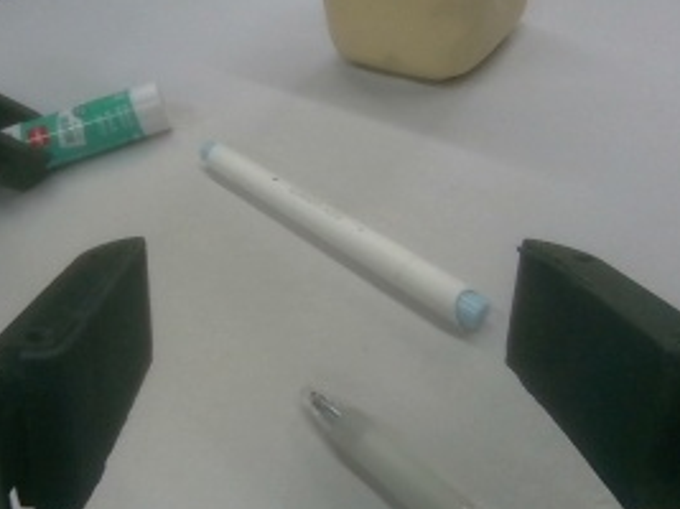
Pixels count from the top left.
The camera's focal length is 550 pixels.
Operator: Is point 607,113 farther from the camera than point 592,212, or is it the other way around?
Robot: Point 607,113
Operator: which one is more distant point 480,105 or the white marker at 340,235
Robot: Point 480,105
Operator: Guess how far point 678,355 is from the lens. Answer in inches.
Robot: 2.8 inches
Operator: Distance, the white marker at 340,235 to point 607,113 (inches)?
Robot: 5.2 inches
